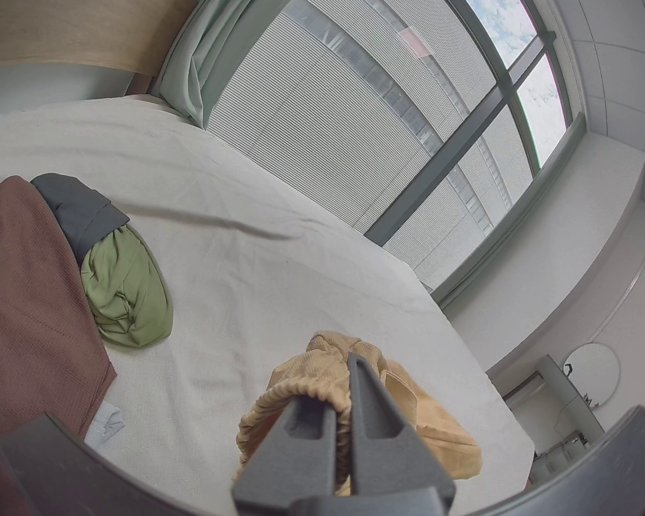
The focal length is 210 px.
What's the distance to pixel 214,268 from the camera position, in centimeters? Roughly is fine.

Roughly 34 centimeters from the viewpoint.

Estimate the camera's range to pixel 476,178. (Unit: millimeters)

Looks like 1371 millimeters.

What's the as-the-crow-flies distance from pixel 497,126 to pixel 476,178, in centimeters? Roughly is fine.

Somewhere around 46 centimeters.

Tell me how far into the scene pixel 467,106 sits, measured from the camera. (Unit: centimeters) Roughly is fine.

Roughly 112 centimeters from the viewpoint.

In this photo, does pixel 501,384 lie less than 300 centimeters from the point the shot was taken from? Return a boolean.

True

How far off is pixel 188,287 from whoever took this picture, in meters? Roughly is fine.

About 0.28 meters.

